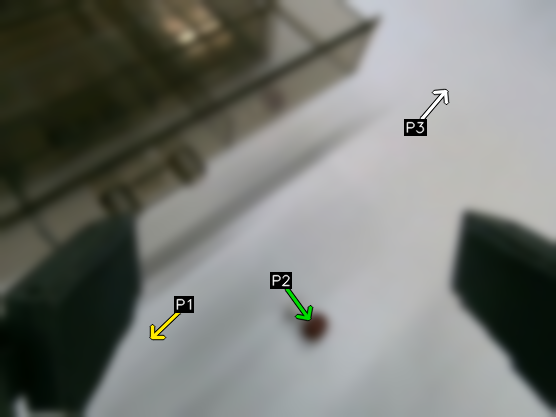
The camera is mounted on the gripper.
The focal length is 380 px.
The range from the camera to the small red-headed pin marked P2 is 5.9 inches.
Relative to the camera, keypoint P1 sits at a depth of 5.7 inches.
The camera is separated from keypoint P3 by 9.2 inches.
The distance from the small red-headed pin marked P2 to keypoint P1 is 2.4 inches.
